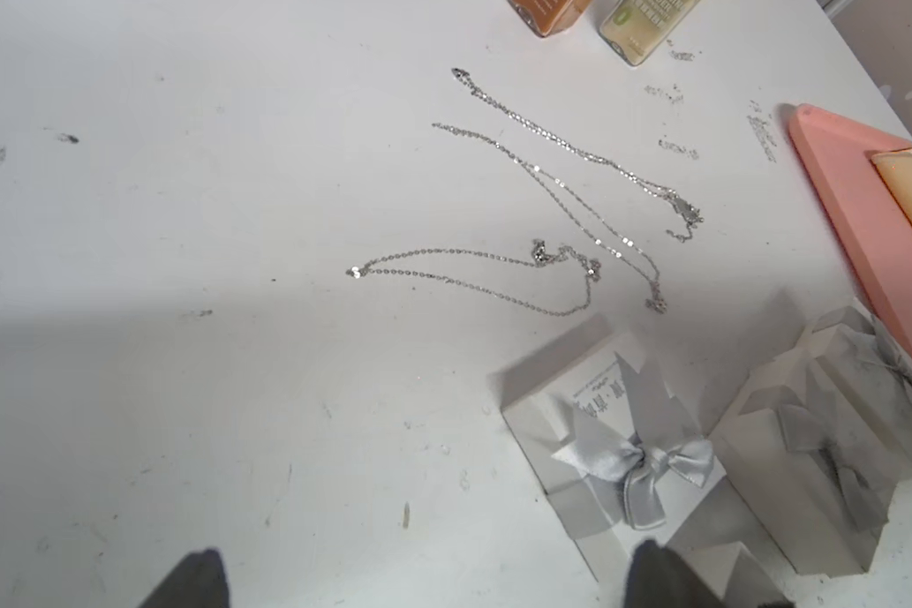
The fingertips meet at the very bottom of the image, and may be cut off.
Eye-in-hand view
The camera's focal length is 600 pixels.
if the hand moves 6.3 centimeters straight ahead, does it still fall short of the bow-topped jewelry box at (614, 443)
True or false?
True.

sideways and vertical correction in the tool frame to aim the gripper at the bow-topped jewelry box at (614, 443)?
You'd move 7.8 centimeters to the right and 9.2 centimeters down.

